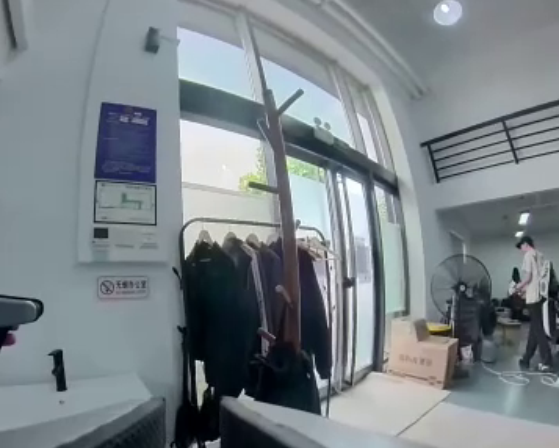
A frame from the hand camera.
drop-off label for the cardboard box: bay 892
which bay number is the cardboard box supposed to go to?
it should go to bay 892.
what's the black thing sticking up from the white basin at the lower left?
a black faucet
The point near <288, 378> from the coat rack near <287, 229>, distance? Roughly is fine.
34 centimetres
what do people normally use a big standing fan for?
it's used to blow air around and keep people cool.
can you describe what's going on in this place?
it's a bright indoor space with white walls and tall windows beside a glass door. dark clothes hang on a rail near a wooden stand, and there's a sink on the left. over on the right, a person is standing near a big fan and some cardboard boxes.
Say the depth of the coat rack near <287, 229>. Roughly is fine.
59 centimetres
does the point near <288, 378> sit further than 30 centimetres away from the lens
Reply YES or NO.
YES
